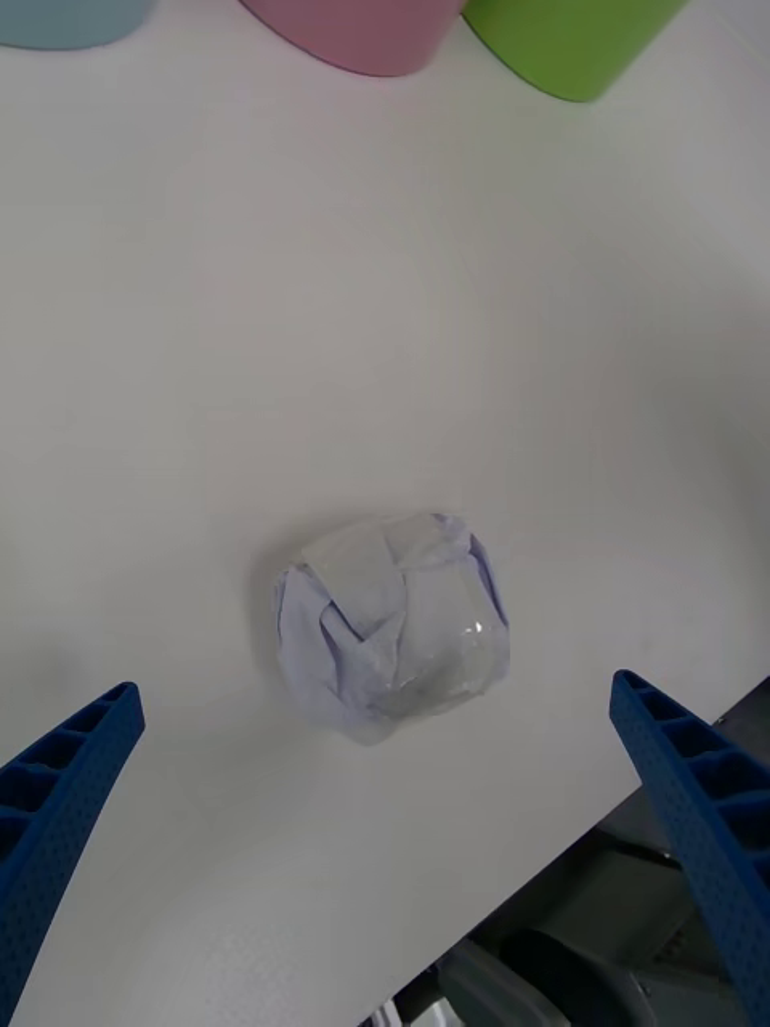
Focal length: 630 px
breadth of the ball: 3 in
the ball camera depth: 7 in
